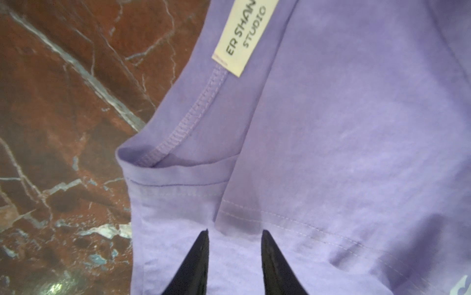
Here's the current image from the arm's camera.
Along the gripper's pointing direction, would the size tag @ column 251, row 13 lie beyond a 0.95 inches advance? yes
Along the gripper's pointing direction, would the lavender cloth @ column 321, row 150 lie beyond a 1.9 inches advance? no
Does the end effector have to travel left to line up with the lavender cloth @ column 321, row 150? no
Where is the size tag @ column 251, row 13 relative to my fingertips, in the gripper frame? 0.4 inches right, then 4.1 inches up, then 1.4 inches forward
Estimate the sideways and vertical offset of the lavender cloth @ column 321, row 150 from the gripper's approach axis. 2.0 inches right, then 1.8 inches up
